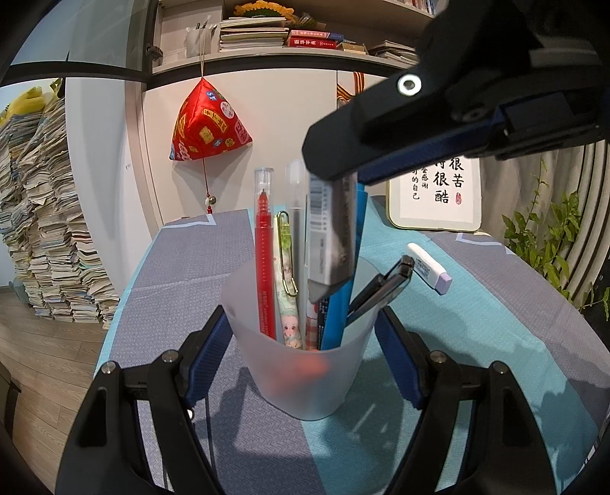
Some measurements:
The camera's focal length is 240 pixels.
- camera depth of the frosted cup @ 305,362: 3.3 inches
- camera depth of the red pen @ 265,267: 4.6 inches
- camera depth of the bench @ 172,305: 8.3 inches
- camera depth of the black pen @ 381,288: 3.4 inches
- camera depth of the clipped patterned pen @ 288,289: 4.5 inches
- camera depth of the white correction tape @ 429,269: 9.2 inches
